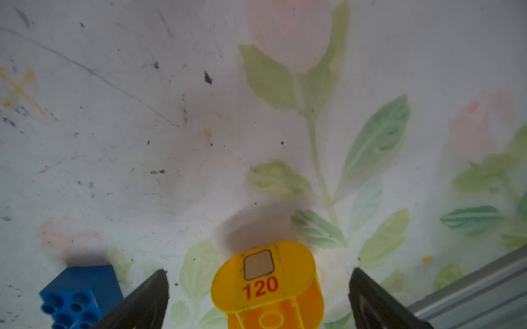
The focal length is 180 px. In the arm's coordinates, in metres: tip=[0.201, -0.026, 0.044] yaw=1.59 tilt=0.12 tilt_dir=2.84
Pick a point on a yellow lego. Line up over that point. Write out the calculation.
Yellow lego: pixel (266, 292)
Going straight down, the gripper lands at: (258, 231)
Gap right in the picture ≈ 0.004 m
Gap up in the picture ≈ -0.010 m
Picture right, in the arm's axes = (cos(yaw), sin(yaw)) = (cos(1.59), sin(1.59)) = (-0.019, 1.000)
Picture up, in the arm's axes = (-sin(yaw), cos(yaw)) = (-1.000, -0.019)
Move = gap right × picture right + gap up × picture up = 0.004 × (-0.019, 1.000) + (-0.010) × (-1.000, -0.019) = (0.010, 0.004) m
Goal = tip + move = (0.201, -0.026) + (0.010, 0.004) = (0.211, -0.022) m
Distance to move = √(0.010² + 0.004²) = 0.011 m
Already lined up (within 0.02 m)? 0.011 < 0.02, so yes
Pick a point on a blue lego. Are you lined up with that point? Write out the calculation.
Blue lego: pixel (83, 294)
Going straight down, the gripper lands at: (258, 231)
Gap right in the picture ≈ -0.112 m
Gap up in the picture ≈ -0.027 m
Picture right, in the arm's axes = (cos(yaw), sin(yaw)) = (cos(1.59), sin(1.59)) = (-0.019, 1.000)
Picture up, in the arm's axes = (-sin(yaw), cos(yaw)) = (-1.000, -0.019)
Move = gap right × picture right + gap up × picture up = -0.112 × (-0.019, 1.000) + (-0.027) × (-1.000, -0.019) = (0.029, -0.111) m
Goal = tip + move = (0.201, -0.026) + (0.029, -0.111) = (0.230, -0.137) m
Distance to move = √(0.029² + (-0.111)²) = 0.115 m
Lined up (within 0.02 m)? 0.115 ≥ 0.02, so no
